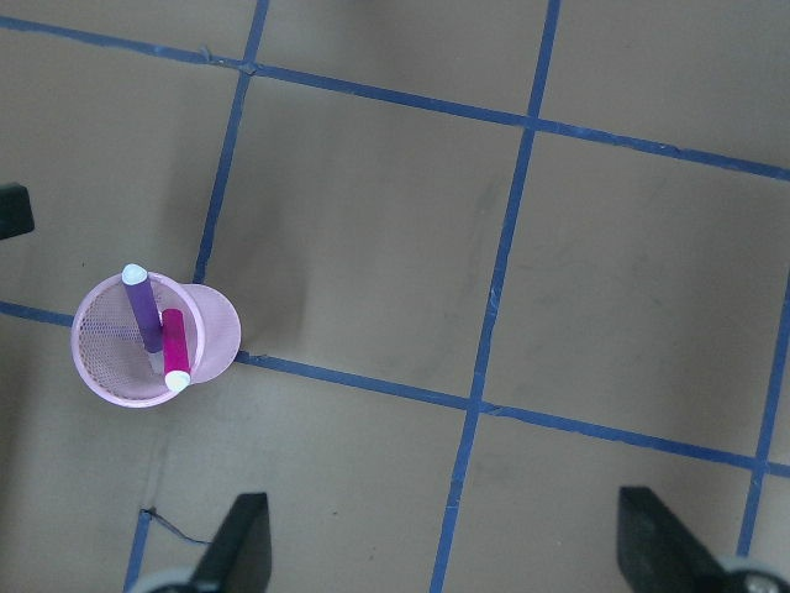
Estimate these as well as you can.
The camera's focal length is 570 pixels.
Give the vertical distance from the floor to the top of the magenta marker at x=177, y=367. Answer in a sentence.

Its top is 0.117 metres up.

